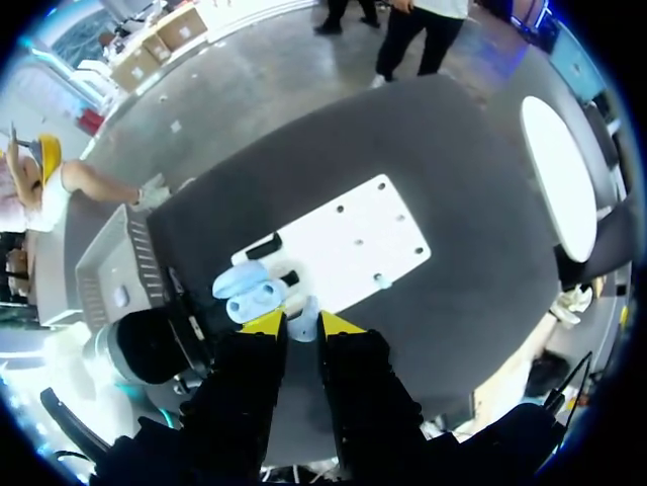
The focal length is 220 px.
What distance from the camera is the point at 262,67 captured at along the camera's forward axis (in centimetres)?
131.1

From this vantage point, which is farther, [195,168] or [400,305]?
[195,168]

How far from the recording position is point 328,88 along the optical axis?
3.924 ft

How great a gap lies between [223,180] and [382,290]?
34.0cm

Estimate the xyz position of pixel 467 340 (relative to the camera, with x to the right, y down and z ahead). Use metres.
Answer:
(0.288, 0.192, 0.281)

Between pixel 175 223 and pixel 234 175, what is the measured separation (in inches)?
6.19

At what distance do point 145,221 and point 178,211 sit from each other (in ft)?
0.358

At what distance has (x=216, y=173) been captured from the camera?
378 mm

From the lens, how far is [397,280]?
0.314m

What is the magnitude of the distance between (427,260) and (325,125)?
30.4cm

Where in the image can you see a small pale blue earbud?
[302, 324]

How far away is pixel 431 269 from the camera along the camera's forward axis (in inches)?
12.20

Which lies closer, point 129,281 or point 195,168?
point 129,281

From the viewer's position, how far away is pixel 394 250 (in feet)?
1.037

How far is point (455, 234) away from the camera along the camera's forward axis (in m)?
0.312

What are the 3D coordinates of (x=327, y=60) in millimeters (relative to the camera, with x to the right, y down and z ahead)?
(124, -1362, 1239)

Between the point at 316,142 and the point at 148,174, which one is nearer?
the point at 316,142

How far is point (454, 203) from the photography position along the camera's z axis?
31.9 centimetres
